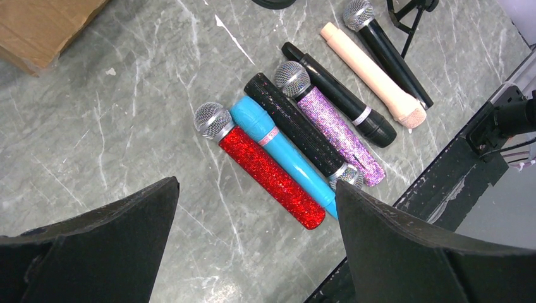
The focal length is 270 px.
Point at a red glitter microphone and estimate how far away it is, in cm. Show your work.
Location: (213, 120)
Edges: (199, 107), (318, 225)
Size in the image = sqrt((318 - 199)**2 + (225 - 107)**2) = 168 px
Physical size ~ 23.4 cm
Distance = focal length * physical size / size in the image = 270 * 23.4 / 168 = 37.6 cm
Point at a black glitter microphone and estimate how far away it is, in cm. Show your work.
Location: (304, 135)
Edges: (294, 144), (313, 126)
Size in the image = sqrt((313 - 294)**2 + (144 - 126)**2) = 26 px
Physical size ~ 3.9 cm
Distance = focal length * physical size / size in the image = 270 * 3.9 / 26 = 40.5 cm
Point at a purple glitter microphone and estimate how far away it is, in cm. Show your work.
Location: (292, 81)
Edges: (280, 65), (382, 179)
Size in the image = sqrt((382 - 280)**2 + (179 - 65)**2) = 153 px
Physical size ~ 24.1 cm
Distance = focal length * physical size / size in the image = 270 * 24.1 / 153 = 42.5 cm
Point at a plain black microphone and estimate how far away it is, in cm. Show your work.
Location: (375, 129)
Edges: (289, 42), (390, 143)
Size in the image = sqrt((390 - 289)**2 + (143 - 42)**2) = 143 px
Physical size ~ 23.3 cm
Distance = focal length * physical size / size in the image = 270 * 23.3 / 143 = 44.0 cm
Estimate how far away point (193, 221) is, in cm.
37.9
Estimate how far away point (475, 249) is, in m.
0.058
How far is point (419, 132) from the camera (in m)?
0.511
